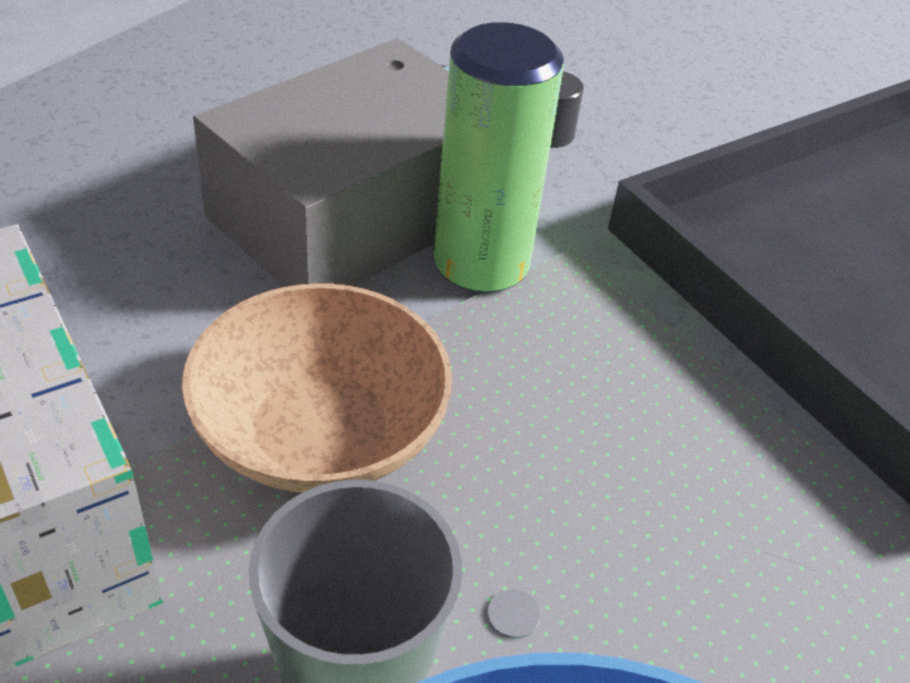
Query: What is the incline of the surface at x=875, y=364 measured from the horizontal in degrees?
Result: about 0 degrees
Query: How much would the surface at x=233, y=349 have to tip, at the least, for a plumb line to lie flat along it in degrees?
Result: about 34 degrees
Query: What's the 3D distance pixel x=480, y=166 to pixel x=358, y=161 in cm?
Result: about 6.7 cm
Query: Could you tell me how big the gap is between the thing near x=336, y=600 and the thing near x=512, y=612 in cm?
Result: about 3.8 cm
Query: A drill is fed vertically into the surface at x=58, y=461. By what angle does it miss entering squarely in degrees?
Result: about 0 degrees
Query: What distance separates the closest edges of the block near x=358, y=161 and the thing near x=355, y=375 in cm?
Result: about 2.4 cm
